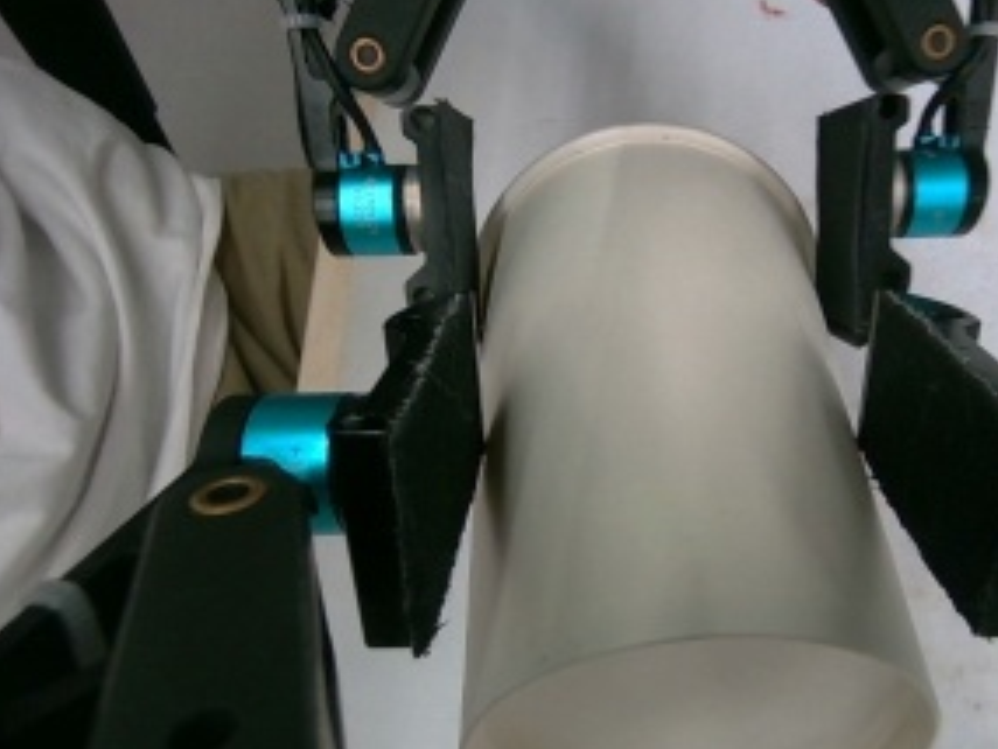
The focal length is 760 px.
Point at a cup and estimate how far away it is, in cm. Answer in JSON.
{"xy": [656, 460], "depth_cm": 8.0}
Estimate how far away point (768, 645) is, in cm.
7.0
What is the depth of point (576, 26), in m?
0.285
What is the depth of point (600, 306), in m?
0.097
